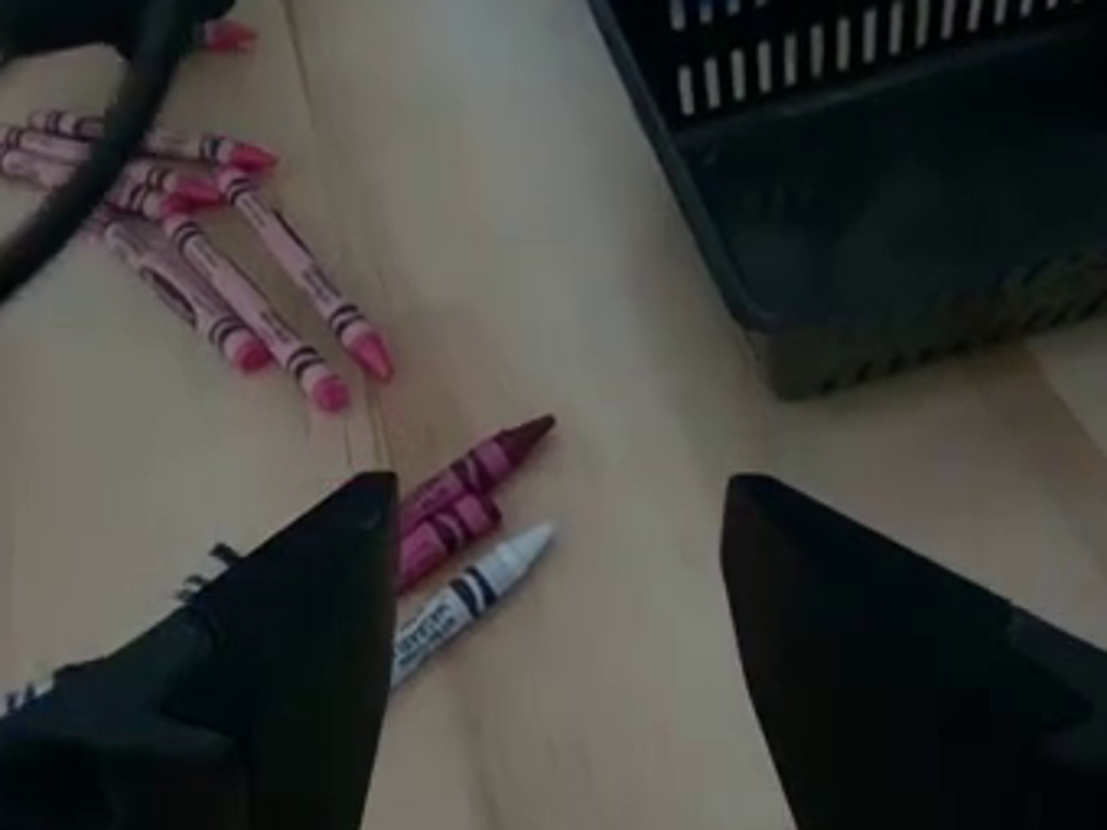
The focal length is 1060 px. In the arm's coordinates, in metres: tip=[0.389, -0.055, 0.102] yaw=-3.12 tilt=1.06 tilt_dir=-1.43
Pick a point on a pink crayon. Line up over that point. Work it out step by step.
Pink crayon: at (297, 356)
Where the gripper would land: (663, 816)
Gap right in the picture ≈ -0.074 m
Gap up in the picture ≈ 0.108 m
Picture right, in the arm's axes = (cos(yaw), sin(yaw)) = (cos(-3.12), sin(-3.12)) = (-1.000, -0.022)
Picture up, in the arm's axes = (-sin(yaw), cos(yaw)) = (0.022, -1.000)
Move = gap right * picture right + gap up * picture up = -0.074 * (-1.000, -0.022) + 0.108 * (0.022, -1.000) = (0.076, -0.106) m
Goal = tip + move = (0.389, -0.055) + (0.076, -0.106) = (0.465, -0.161) m
Length of the move = sqrt(0.076^2 + (-0.106)^2) = 0.130 m
Lined up to begin with (within 0.02 m)? 0.130 >= 0.02, so no
